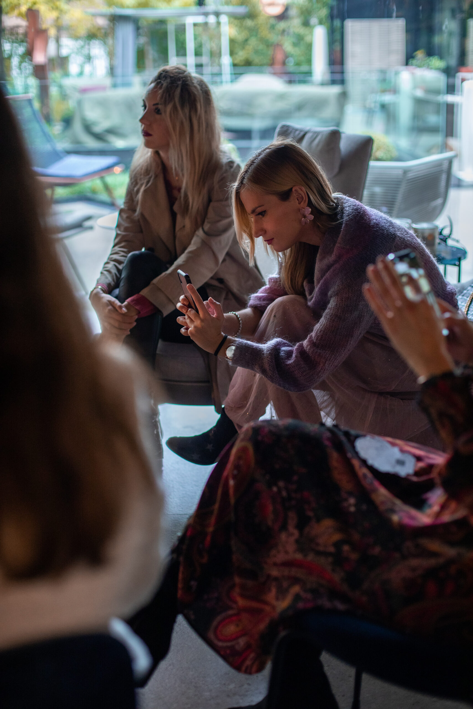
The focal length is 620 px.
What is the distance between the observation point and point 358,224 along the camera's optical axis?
150 cm

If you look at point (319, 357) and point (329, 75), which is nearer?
point (319, 357)

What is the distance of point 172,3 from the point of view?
291 inches

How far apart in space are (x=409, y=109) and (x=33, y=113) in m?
3.56

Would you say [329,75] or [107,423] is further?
[329,75]

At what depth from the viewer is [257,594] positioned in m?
0.95

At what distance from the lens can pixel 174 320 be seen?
2.11m

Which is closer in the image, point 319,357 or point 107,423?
point 107,423

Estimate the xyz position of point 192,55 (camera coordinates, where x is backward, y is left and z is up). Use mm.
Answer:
(-6898, 485, 3315)

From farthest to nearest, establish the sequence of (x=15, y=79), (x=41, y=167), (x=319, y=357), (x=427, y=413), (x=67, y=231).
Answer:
(x=15, y=79) → (x=41, y=167) → (x=67, y=231) → (x=319, y=357) → (x=427, y=413)

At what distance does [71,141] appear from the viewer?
669 centimetres

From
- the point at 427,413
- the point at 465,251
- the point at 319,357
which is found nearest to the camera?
the point at 427,413

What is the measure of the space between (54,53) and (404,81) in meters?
3.58

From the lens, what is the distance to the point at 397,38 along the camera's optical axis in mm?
5559

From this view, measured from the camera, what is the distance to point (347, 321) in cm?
146

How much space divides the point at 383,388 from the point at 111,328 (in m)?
0.88

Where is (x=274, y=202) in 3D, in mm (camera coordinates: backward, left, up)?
(-1563, -96, 383)

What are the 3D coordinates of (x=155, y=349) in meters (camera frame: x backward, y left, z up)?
(-2.04, 0.26, 0.02)

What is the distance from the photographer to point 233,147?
2.70m

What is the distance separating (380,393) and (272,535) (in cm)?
77

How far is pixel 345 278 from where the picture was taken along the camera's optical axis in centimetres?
147

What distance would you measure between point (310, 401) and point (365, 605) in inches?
33.0

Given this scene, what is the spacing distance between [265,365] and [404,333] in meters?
0.70
